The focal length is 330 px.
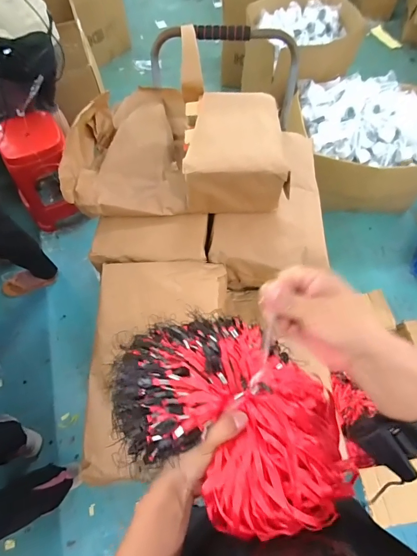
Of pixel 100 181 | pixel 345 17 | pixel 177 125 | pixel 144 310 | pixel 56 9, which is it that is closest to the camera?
pixel 144 310

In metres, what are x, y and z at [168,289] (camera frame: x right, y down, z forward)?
(-0.120, 0.034, 1.005)

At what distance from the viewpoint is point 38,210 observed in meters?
1.69

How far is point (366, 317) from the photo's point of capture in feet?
1.01

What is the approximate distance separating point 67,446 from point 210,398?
4.444ft

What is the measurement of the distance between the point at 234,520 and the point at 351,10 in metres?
2.21

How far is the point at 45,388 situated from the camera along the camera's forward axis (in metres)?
1.48

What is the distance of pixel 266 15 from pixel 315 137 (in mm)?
720

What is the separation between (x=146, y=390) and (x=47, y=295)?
4.790 ft

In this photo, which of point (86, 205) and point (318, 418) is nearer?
point (318, 418)

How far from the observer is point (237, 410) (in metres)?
0.37

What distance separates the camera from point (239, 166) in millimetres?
920

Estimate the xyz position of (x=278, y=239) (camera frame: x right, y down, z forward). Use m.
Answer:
(0.222, -0.124, 1.063)

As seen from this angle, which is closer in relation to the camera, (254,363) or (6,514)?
(254,363)

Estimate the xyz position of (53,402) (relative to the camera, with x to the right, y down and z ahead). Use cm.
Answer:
(-68.3, 54.8, 147.0)

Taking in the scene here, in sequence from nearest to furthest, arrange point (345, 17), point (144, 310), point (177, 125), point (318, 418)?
point (318, 418), point (144, 310), point (177, 125), point (345, 17)

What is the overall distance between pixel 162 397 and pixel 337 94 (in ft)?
5.79

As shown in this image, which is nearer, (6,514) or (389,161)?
(6,514)

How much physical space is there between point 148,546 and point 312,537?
0.536 feet

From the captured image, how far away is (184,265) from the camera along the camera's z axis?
1.03 meters

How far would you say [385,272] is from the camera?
1.78 meters

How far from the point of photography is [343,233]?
6.290 ft

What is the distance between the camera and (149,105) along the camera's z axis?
1.17m
